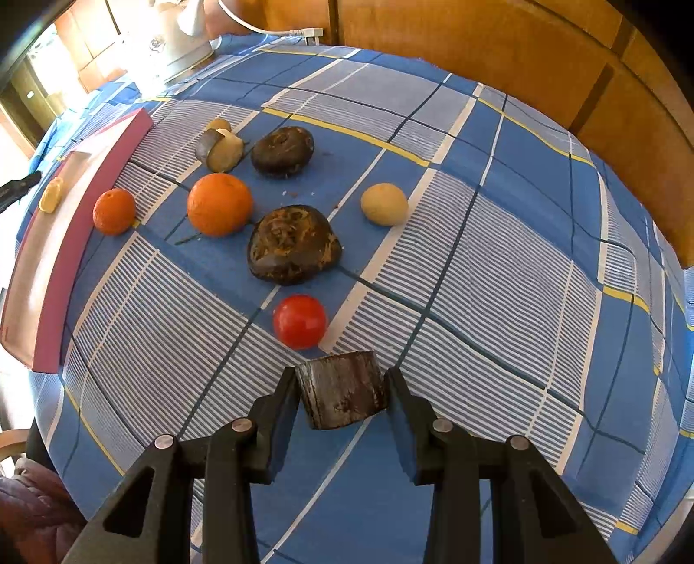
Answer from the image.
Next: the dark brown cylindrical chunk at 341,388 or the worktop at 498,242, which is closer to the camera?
dark brown cylindrical chunk

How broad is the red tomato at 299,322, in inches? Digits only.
1.0

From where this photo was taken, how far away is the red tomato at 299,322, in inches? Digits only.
4.7

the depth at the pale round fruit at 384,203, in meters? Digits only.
0.143

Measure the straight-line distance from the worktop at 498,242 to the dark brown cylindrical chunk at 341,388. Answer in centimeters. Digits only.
13.8

